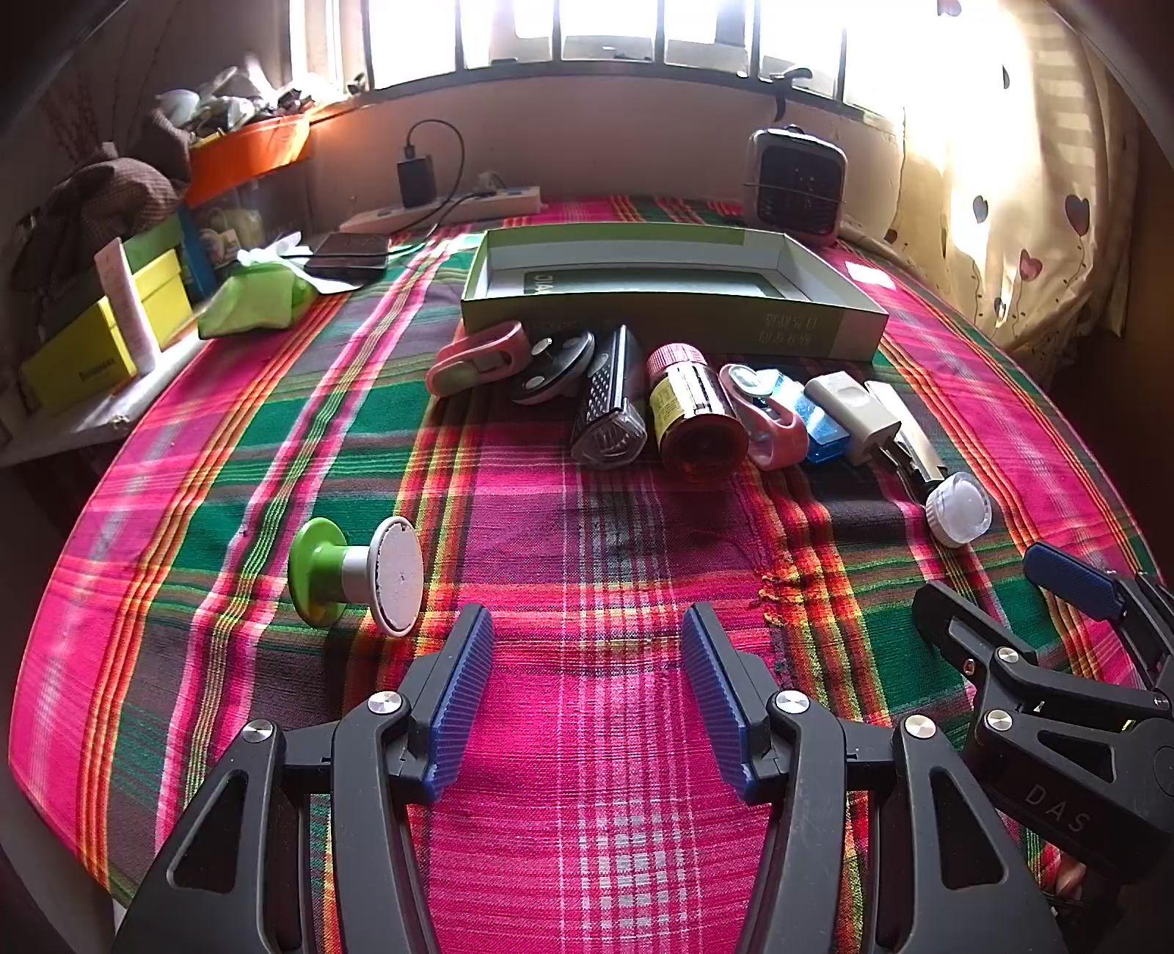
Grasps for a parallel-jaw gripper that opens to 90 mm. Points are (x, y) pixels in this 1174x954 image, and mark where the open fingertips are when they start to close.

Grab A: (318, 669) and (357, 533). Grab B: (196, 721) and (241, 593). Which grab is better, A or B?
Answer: A

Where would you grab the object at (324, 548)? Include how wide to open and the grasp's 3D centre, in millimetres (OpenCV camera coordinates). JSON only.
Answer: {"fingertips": [[269, 594], [496, 586]], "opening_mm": 80, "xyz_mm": [-65, 28, 124]}

